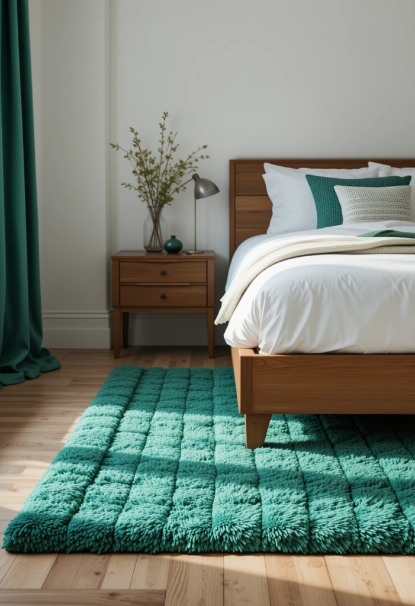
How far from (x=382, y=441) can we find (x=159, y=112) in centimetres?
247

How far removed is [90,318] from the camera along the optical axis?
3.66 metres

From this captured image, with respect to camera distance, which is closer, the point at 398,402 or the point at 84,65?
the point at 398,402

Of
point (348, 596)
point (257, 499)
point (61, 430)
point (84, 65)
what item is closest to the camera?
point (348, 596)

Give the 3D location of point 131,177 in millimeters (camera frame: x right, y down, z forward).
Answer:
(-476, -784, 3723)

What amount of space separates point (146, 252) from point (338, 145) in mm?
1359

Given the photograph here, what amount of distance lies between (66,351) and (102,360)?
13.3 inches

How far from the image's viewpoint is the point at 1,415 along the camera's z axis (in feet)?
7.80

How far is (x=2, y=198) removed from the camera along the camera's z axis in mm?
2771

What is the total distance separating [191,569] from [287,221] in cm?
234

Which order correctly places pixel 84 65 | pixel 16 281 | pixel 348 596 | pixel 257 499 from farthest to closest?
pixel 84 65 → pixel 16 281 → pixel 257 499 → pixel 348 596

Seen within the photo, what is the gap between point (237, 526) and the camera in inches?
57.2

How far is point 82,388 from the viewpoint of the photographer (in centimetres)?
278

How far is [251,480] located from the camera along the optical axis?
172cm

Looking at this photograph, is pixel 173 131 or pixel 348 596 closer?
pixel 348 596

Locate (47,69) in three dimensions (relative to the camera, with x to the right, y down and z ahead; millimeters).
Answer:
(-948, -1379, 3529)

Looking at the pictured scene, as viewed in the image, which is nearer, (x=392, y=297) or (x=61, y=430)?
(x=392, y=297)

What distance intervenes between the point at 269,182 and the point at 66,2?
1.58 m

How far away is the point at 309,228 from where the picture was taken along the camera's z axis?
331 centimetres

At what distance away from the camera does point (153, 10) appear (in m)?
3.58

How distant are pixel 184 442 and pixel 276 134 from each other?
90.3 inches

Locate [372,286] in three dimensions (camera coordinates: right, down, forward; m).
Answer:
(0.51, -0.05, 1.86)

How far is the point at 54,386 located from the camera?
9.24ft
